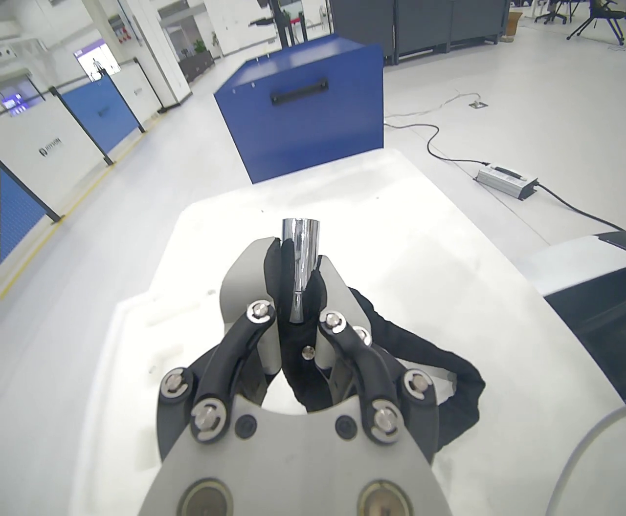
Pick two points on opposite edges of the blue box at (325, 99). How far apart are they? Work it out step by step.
Actual span: about 40.2 cm
Endpoints: (228, 127), (381, 84)
Span in pixels = sqrt((381 - 228)^2 + (127 - 84)^2) = 159 px
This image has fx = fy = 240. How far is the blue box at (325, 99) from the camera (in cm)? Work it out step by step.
Distance = focal length * actual span / span in pixels = 240 * 40.2 / 159 = 60.7 cm
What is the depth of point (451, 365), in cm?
20.9
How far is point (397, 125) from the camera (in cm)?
200.7
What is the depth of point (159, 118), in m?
4.957
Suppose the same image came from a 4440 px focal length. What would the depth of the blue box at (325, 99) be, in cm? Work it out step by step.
Distance = focal length * actual span / span in pixels = 4440 * 40.2 / 159 = 1122.6 cm
